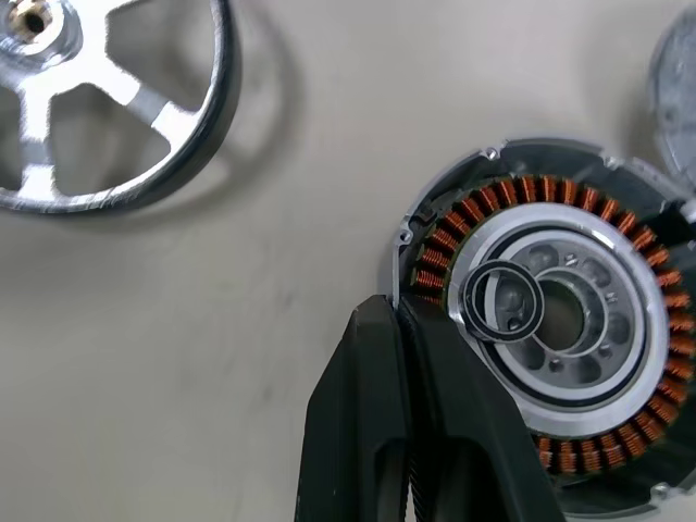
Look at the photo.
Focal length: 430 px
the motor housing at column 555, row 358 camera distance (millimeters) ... 104
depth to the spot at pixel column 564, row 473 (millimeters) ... 99
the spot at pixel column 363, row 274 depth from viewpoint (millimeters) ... 120
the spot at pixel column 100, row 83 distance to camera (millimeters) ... 111
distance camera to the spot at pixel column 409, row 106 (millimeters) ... 134
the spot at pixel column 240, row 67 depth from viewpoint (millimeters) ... 122
